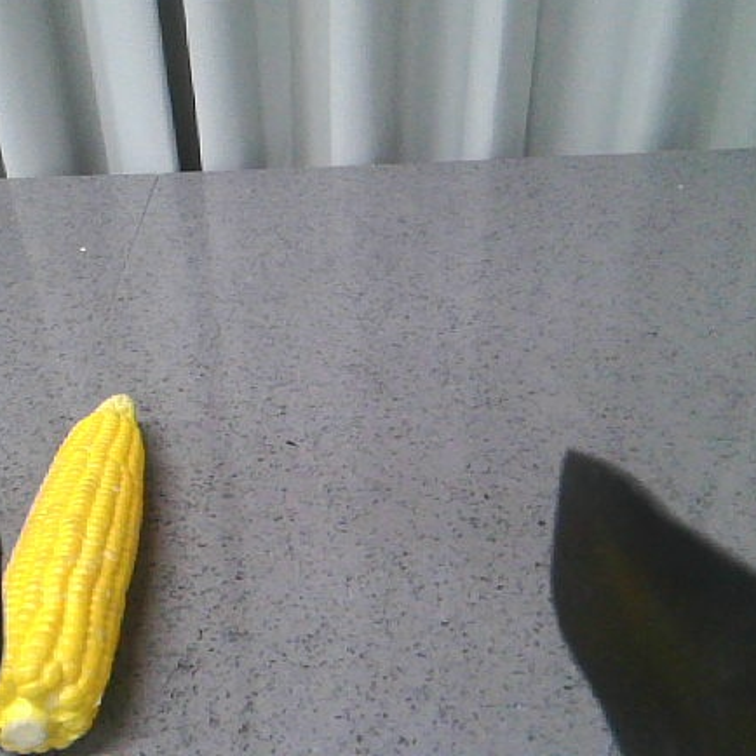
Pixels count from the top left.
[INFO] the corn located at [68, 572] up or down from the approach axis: down
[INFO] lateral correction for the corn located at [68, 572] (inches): left 3.0
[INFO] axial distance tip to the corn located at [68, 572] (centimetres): 16.5
